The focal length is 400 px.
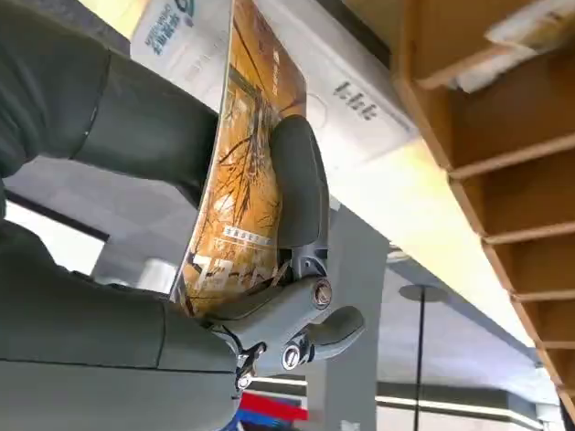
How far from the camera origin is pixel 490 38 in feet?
0.311

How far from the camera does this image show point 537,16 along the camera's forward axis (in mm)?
88

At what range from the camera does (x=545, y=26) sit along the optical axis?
0.093 m

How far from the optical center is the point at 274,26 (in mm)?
143

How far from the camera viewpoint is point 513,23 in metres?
0.091

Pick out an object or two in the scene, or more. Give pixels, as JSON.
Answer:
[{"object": "orange card", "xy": [244, 171]}, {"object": "wooden box", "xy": [551, 178]}]
